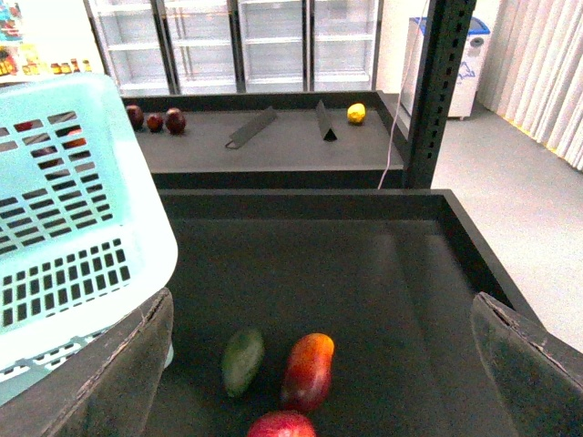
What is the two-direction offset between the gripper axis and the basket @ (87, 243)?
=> Left by 259 mm, down by 174 mm.
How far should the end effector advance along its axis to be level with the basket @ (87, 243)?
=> Approx. 294 mm.
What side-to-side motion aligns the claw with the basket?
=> Left by 259 mm.
